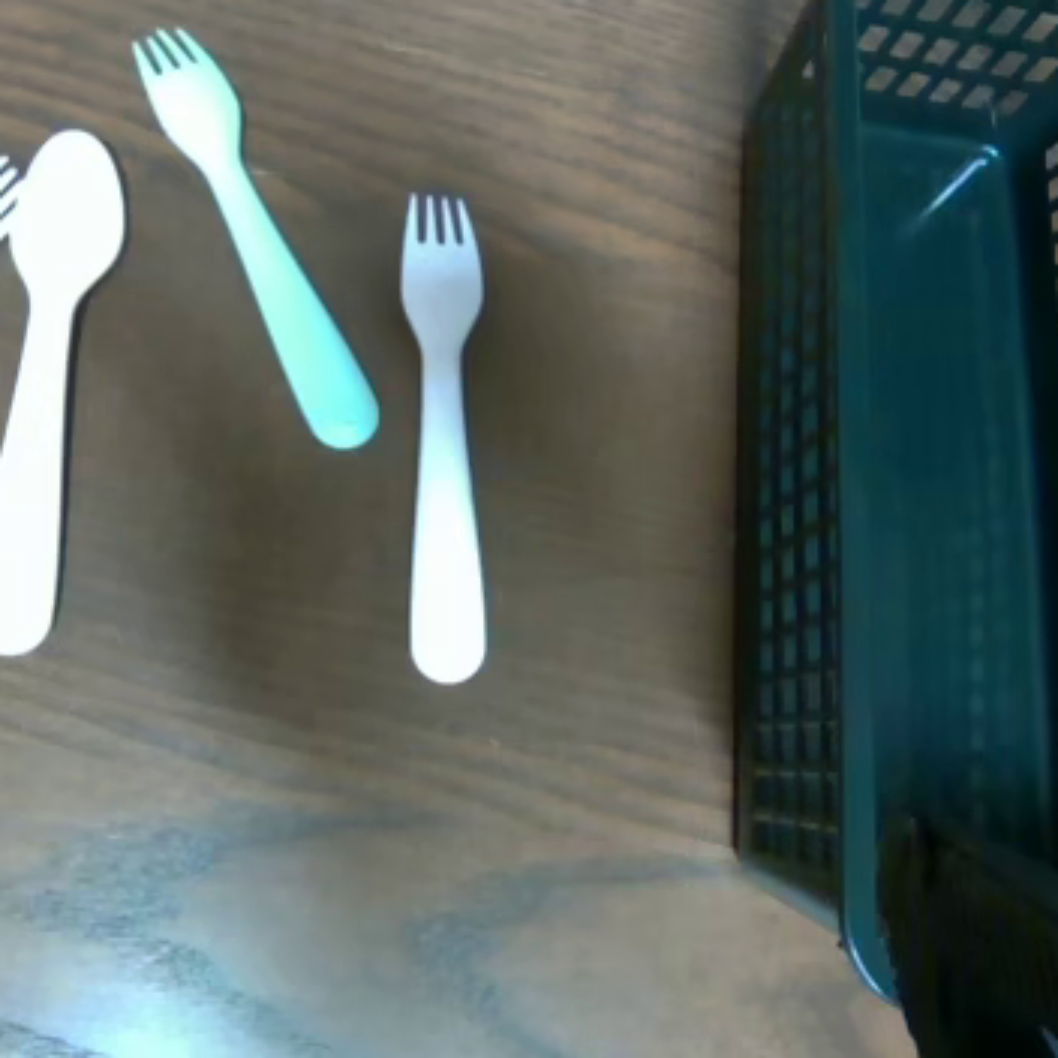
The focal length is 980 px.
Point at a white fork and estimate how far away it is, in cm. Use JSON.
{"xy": [443, 281], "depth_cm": 31.5}
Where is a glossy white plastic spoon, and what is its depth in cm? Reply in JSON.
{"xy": [67, 220], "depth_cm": 30.4}
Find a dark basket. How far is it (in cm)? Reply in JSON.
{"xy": [1044, 638], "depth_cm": 31.0}
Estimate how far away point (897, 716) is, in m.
0.301
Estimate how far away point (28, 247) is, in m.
0.300
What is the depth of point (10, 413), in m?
0.291
